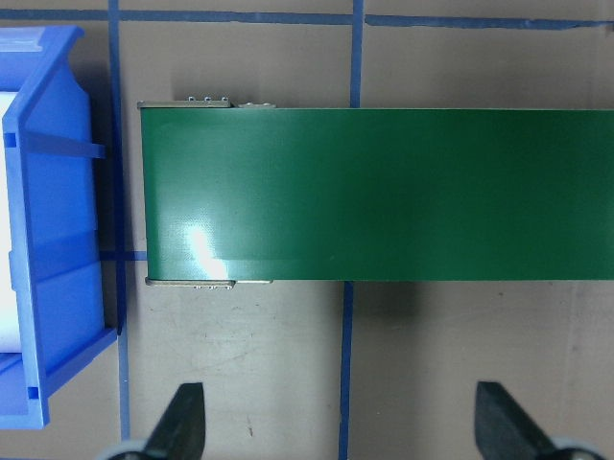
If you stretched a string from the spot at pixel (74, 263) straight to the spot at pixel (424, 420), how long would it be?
around 39.4 cm

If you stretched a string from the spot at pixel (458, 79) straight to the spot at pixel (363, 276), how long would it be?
around 22.2 cm

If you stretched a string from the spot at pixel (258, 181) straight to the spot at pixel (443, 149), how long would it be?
around 16.3 cm

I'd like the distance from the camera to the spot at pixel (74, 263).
around 41.0 cm

